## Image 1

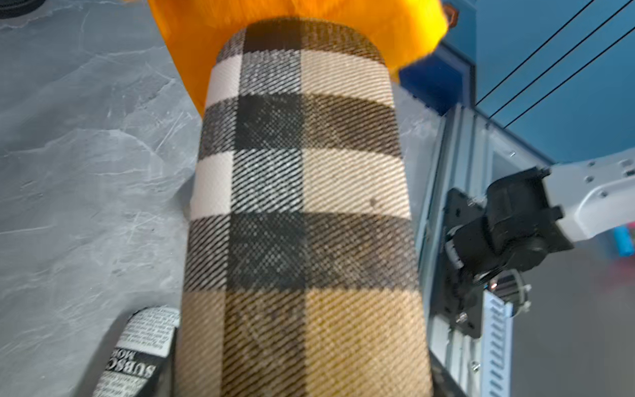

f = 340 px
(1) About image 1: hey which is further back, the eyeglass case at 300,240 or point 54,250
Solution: Point 54,250.
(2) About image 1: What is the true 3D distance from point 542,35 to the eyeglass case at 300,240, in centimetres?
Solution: 69.1 centimetres.
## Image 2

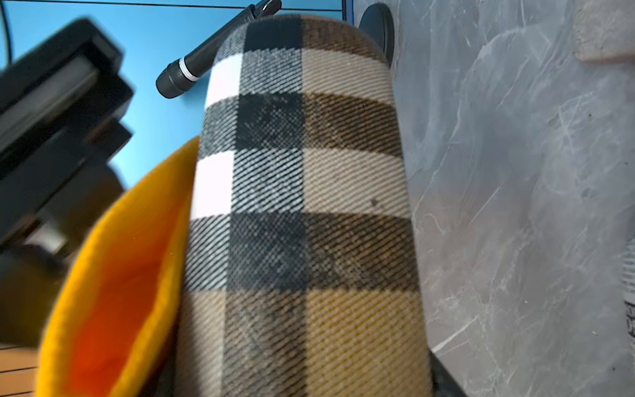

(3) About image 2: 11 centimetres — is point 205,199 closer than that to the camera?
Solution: Yep.
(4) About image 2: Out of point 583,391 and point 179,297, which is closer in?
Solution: Point 179,297.
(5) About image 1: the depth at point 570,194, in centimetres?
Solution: 35.4 centimetres.
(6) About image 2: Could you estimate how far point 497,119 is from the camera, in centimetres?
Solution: 29.6 centimetres.
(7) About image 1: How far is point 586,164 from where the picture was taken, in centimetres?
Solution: 36.5 centimetres.
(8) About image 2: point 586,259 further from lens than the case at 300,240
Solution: Yep.
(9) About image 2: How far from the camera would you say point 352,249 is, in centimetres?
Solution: 7.2 centimetres.
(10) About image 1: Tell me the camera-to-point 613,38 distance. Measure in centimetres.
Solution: 55.4 centimetres.
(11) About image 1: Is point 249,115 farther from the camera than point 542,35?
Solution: Nope.
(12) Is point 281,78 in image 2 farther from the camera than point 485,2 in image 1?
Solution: Nope.
